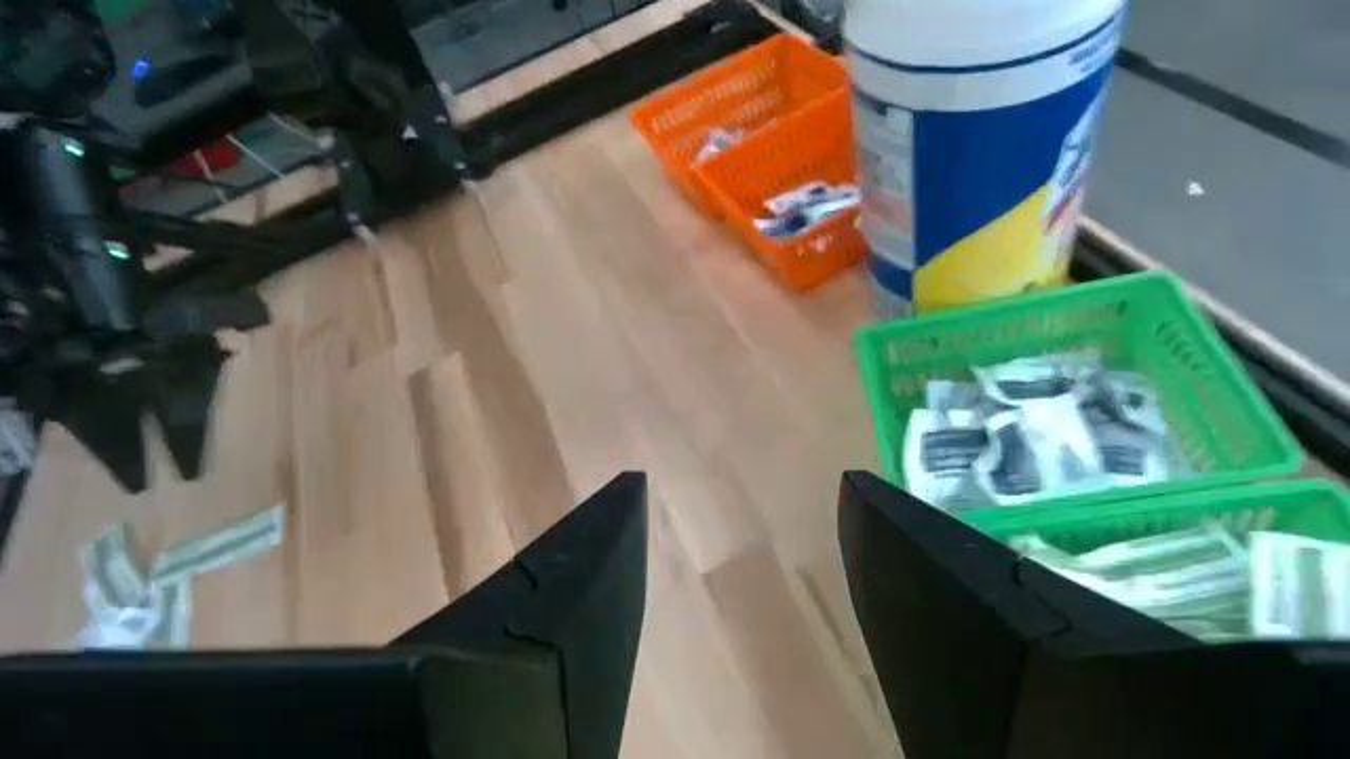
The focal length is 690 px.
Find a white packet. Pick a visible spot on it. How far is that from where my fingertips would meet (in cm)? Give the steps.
Where the fingertips would meet: at (752, 494), depth ≈ 10.9 cm
White packet: at (943, 435), depth ≈ 31.3 cm
Forward = object depth − fingertip depth = 31.3 − 10.9 = 20.4 cm
Right of the fingertips ≈ 10.8 cm
Down from the fingertips ≈ 0.8 cm
Distance = √(forward² + right² + down²) = √(20.4² + 10.8² + 0.8²) = 23.1 cm
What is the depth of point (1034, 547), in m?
0.261
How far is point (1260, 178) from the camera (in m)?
1.580
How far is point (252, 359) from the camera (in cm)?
56.3
